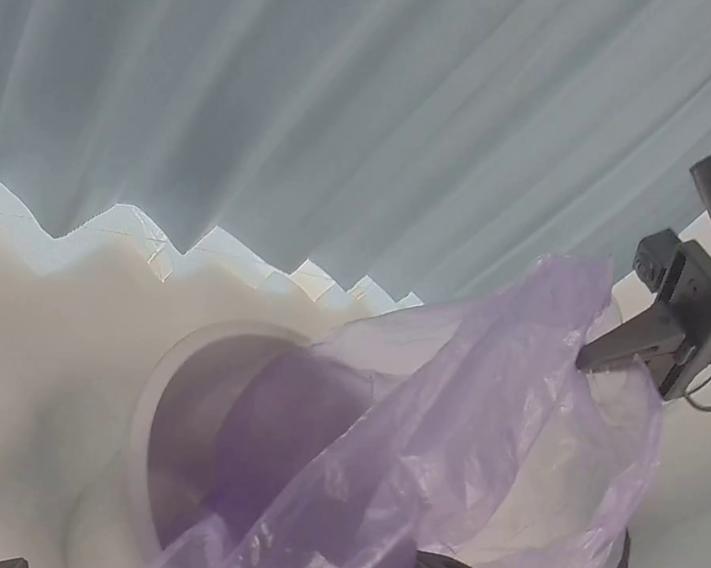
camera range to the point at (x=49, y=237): 41 cm
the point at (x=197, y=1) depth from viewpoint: 35 cm
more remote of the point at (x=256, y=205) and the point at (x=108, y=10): the point at (x=256, y=205)
